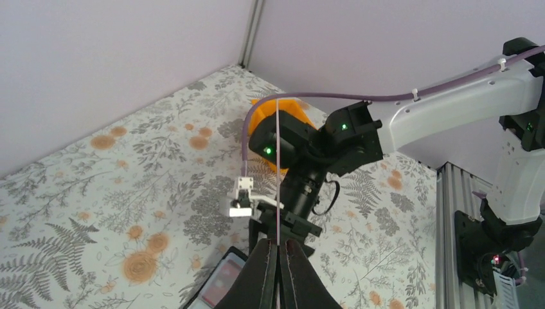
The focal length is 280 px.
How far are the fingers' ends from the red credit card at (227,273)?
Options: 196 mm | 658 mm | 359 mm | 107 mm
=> 359 mm
